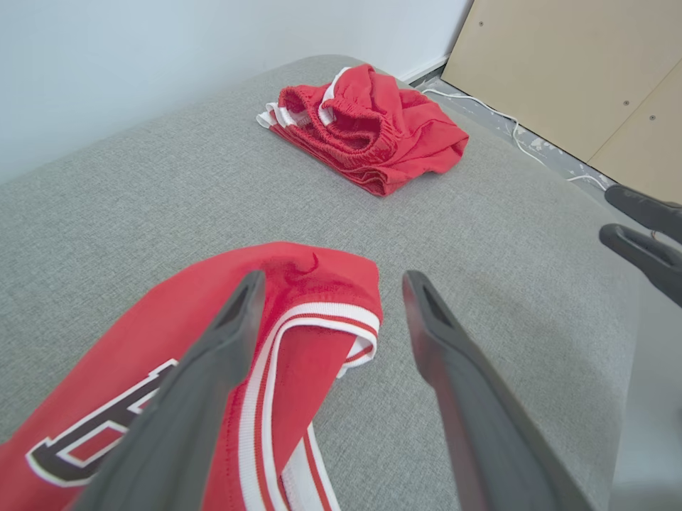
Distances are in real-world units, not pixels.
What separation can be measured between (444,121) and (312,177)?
149 mm

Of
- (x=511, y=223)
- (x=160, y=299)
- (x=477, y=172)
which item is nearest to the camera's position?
(x=160, y=299)

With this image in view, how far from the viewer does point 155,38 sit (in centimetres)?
38.2

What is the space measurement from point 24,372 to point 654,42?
1.42 m

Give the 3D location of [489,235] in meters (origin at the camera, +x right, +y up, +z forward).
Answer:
(0.129, 0.017, 0.307)

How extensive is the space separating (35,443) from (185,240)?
13.3cm

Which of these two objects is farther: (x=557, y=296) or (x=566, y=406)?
(x=557, y=296)

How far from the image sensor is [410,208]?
298 mm

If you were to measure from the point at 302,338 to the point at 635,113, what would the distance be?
51.72 inches

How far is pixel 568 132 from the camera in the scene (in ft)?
3.76

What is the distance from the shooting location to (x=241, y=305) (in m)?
0.09

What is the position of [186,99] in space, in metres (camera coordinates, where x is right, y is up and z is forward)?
(-0.215, 0.218, 0.465)

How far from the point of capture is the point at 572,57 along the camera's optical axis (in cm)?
107.1

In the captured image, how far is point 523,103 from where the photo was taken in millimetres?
1187

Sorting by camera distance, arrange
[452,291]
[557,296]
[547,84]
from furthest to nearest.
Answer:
[547,84] > [557,296] > [452,291]

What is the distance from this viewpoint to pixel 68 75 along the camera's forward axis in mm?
332

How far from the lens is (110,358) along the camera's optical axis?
0.454 feet

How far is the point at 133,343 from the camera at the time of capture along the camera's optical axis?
0.14 metres

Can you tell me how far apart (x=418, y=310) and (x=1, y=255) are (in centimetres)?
24.9

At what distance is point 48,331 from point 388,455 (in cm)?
18.9

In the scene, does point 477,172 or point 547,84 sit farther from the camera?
point 547,84

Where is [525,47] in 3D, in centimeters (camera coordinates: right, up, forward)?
(59.9, 67.7, 110.9)
